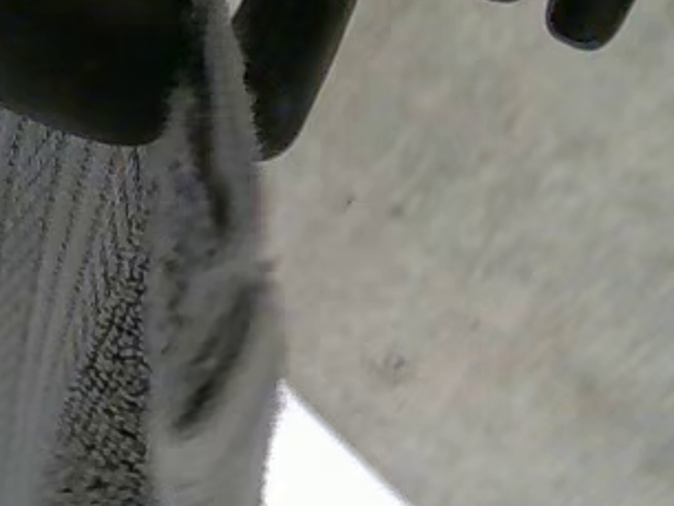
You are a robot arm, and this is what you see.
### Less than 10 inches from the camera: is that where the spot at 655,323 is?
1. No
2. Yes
1. No

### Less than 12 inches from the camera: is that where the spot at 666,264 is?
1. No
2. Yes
1. No

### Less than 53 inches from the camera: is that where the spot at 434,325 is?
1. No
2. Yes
2. Yes

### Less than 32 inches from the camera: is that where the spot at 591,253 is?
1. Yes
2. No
1. Yes

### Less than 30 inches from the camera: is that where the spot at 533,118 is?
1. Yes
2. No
1. Yes

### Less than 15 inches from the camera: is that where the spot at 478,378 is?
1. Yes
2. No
2. No

